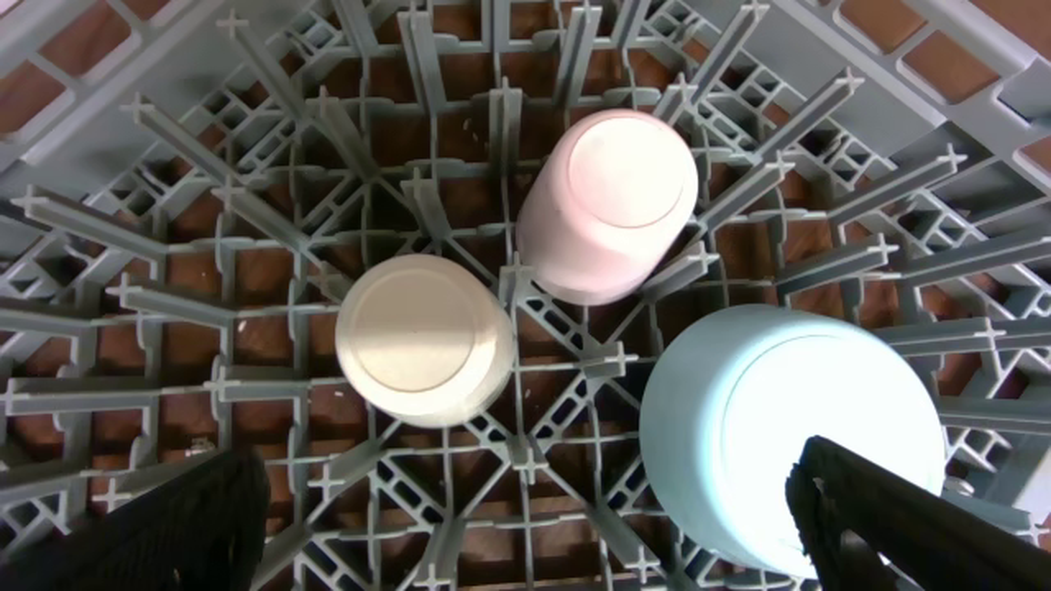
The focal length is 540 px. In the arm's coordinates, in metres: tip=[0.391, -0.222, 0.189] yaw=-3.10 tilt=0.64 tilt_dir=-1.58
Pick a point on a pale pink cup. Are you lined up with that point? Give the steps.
Pale pink cup: at (611, 199)
Spot straight below the gripper: (508, 436)
Offset right in the image ≈ 0.037 m
Offset up in the image ≈ 0.091 m
Image right, in the arm's axes = (cos(yaw), sin(yaw)) = (cos(-3.10), sin(-3.10)) = (-0.999, -0.042)
Image up, in the arm's axes = (-sin(yaw), cos(yaw)) = (0.042, -0.999)
Move = offset right × image right + offset up × image up = 0.037 × (-0.999, -0.042) + 0.091 × (0.042, -0.999) = (-0.033, -0.092) m
New position = tip + move = (0.391, -0.222) + (-0.033, -0.092) = (0.358, -0.314) m
Length of the move = √((-0.033)² + (-0.092)²) = 0.098 m
Lined up (within 0.02 m)? 0.098 ≥ 0.02, so no
